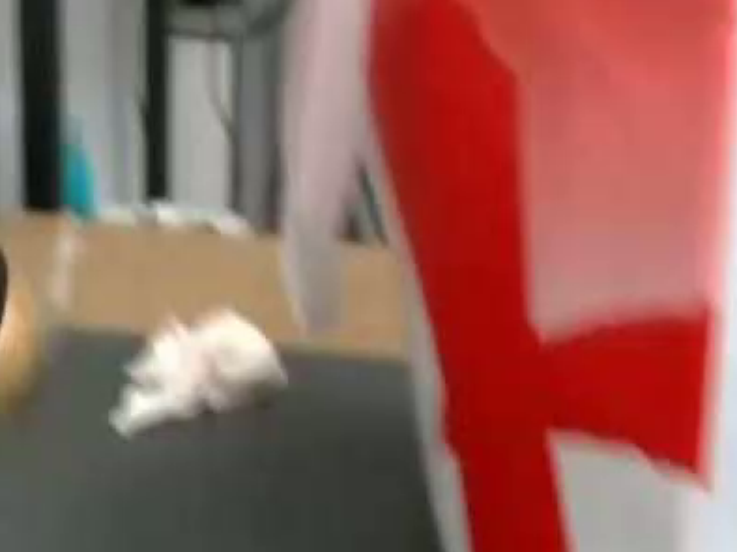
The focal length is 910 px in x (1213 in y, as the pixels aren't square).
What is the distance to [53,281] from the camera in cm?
72.9

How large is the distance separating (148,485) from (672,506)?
321 mm

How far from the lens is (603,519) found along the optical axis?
241 millimetres

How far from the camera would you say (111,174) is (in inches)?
60.17

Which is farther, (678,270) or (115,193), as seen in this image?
(115,193)

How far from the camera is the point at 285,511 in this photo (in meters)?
0.473

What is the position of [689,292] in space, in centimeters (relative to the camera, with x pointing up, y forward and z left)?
(-0.3, 22.1, -7.6)

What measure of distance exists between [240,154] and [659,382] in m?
1.982

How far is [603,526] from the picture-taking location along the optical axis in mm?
242

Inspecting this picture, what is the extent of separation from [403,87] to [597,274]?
7.7 centimetres

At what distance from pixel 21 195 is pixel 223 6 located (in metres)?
1.067

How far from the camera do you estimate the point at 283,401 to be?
0.574 meters

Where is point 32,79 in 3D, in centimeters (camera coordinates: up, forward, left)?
(16.5, 99.5, 37.7)

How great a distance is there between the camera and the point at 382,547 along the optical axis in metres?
0.456

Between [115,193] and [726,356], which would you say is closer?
[726,356]

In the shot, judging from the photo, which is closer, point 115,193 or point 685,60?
point 685,60

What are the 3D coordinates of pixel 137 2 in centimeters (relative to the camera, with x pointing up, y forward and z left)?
(36.4, 159.2, 41.3)

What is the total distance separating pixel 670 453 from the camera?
22.7 cm

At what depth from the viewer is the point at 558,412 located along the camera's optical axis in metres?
0.248

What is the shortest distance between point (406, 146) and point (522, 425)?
73 millimetres

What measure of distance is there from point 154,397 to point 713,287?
1.288ft
